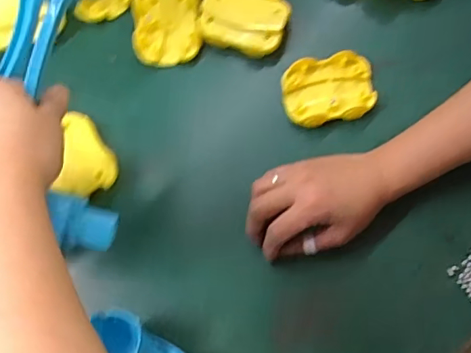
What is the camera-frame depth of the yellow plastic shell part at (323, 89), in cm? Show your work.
Edge pixels: (282, 98), (373, 80)
Real size parallel to the image plane: about 9.1 cm
Size in the image = sqrt((373 - 282)^2 + (98 - 80)^2) = 93 px
Focal length: about 500 px
Depth = focal length * real size / size in the image = 500 * 9.1 / 93 = 48.9 cm
